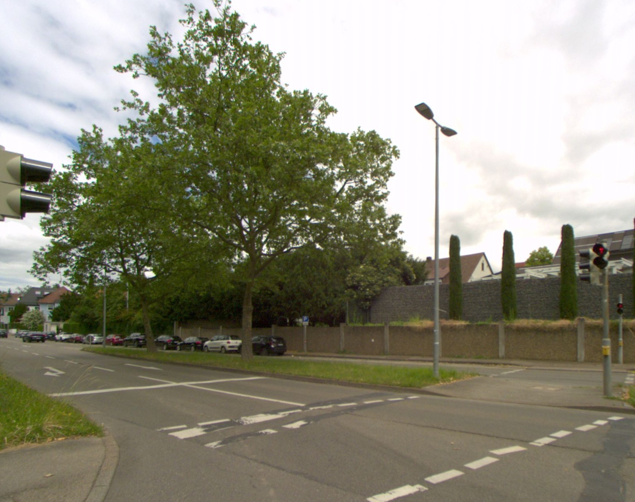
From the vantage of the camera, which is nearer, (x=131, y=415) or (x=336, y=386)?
(x=131, y=415)

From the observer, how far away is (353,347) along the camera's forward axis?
27.6m

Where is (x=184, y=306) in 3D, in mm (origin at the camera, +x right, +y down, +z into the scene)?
(-14684, 6492, 44107)

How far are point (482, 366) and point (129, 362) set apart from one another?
19884mm

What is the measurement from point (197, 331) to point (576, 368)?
36712 millimetres

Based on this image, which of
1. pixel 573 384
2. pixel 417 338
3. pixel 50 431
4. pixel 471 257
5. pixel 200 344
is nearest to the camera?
pixel 50 431

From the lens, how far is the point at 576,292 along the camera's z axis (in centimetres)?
2035

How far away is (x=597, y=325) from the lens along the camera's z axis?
696 inches

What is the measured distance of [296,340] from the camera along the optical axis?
106 feet

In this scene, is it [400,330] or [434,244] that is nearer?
[434,244]

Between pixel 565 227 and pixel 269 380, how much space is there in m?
19.2

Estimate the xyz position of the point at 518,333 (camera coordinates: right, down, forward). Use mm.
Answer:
(11556, 4581, 20179)

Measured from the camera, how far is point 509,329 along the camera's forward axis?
808 inches

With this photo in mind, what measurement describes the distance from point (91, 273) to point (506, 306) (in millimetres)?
25964

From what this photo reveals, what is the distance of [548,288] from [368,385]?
17.7 metres

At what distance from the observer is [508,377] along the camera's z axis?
13.0 meters

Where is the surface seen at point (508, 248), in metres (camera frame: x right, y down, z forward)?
(12.01, -0.17, 23.09)

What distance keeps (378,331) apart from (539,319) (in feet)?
35.0

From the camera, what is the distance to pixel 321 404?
27.7ft

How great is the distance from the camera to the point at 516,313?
22.3 metres

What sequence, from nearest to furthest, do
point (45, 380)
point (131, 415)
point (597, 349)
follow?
point (131, 415) < point (45, 380) < point (597, 349)

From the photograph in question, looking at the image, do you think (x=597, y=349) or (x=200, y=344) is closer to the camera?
(x=597, y=349)

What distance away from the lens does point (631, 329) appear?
16870 mm
